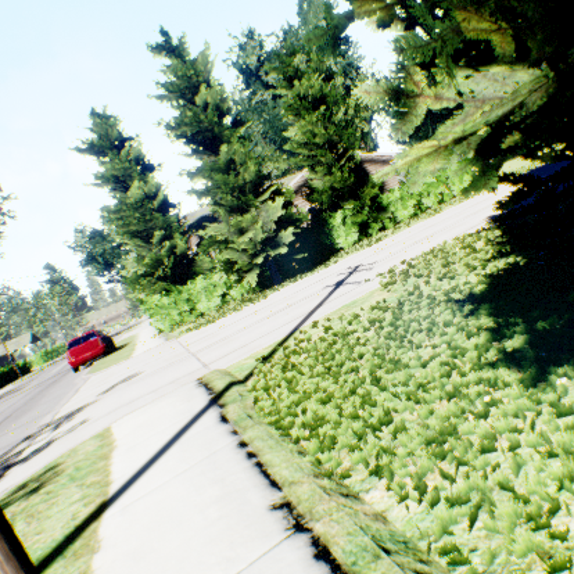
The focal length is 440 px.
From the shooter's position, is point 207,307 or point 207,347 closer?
point 207,347

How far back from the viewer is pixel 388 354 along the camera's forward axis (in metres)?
4.56

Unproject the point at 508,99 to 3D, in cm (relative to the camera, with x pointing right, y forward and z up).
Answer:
(86, 160, 73)

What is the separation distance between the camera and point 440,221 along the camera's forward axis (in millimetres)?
16993

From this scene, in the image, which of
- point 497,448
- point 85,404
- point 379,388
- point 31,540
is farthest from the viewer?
point 85,404

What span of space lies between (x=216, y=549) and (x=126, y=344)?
26.1 meters

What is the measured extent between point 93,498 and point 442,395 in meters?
3.28

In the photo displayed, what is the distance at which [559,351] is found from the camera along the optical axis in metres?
2.94

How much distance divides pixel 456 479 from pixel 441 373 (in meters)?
1.25

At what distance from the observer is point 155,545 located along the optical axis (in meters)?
2.93

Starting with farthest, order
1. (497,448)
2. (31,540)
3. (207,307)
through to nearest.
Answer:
(207,307) > (31,540) > (497,448)

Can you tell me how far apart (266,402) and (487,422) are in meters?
2.67

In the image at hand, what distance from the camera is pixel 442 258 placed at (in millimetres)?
8358

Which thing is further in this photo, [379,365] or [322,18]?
[322,18]

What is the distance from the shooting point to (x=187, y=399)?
252 inches

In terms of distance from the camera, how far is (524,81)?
1718 millimetres

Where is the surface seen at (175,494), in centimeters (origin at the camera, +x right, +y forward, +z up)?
(-82, 355, -157)

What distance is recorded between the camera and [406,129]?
196cm

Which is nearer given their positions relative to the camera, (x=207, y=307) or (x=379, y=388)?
(x=379, y=388)

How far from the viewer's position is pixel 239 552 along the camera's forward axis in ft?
7.94

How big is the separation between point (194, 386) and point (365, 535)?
5407 mm

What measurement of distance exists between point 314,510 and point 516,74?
2.35 meters

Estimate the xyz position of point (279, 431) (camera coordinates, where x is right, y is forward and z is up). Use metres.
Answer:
(-0.04, 3.83, -1.23)
